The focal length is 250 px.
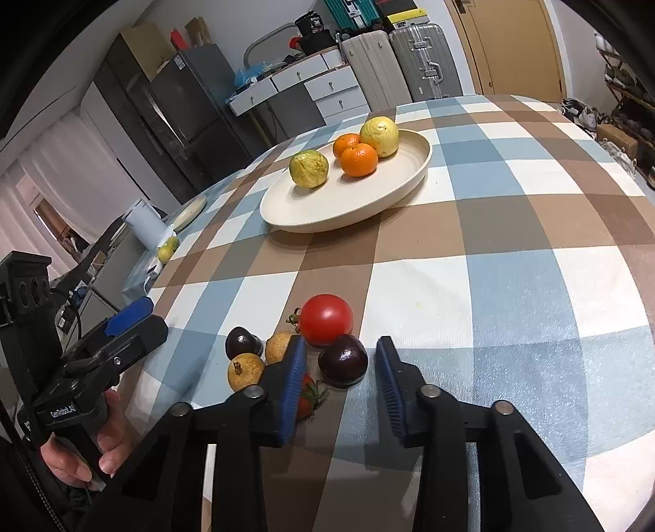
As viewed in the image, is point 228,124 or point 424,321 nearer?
point 424,321

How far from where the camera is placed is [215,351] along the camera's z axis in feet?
0.620

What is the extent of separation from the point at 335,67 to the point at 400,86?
0.444 metres

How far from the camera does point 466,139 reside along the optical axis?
0.803 feet

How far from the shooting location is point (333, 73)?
1.214 metres

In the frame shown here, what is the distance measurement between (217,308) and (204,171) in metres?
2.512

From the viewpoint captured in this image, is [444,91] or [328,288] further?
[444,91]

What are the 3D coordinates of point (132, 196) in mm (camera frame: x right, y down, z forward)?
(-2653, -1121, 2255)

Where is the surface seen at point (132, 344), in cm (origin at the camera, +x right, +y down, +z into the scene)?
(-11.6, 3.4, 10.2)

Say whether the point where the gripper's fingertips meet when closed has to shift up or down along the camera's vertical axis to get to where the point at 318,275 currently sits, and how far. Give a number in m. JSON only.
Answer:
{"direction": "up", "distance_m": 0.043}

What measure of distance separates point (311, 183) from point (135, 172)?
11.033ft

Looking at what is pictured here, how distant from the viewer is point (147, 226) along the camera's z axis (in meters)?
0.854

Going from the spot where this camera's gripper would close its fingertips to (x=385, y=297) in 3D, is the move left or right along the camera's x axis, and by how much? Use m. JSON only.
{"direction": "right", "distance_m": 0.028}

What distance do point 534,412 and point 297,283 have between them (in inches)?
7.20

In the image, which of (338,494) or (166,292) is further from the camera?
(166,292)

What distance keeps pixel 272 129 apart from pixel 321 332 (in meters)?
2.411

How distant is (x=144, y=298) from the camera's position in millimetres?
193

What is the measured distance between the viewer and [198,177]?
7.076 ft

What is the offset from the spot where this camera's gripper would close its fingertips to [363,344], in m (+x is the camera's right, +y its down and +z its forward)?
(0.013, -0.001, 0.014)

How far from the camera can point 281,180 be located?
302mm

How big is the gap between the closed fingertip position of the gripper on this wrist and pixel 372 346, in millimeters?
21

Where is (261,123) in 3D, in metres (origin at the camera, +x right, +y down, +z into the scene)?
(-0.677, -1.405, 1.805)

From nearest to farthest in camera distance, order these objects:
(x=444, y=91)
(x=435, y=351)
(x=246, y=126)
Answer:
(x=435, y=351) → (x=444, y=91) → (x=246, y=126)

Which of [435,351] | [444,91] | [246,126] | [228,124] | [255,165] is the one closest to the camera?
[435,351]

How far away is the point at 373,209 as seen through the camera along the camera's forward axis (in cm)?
18.7

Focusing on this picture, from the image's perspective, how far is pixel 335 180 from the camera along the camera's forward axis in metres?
0.281

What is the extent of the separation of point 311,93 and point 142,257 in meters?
1.469
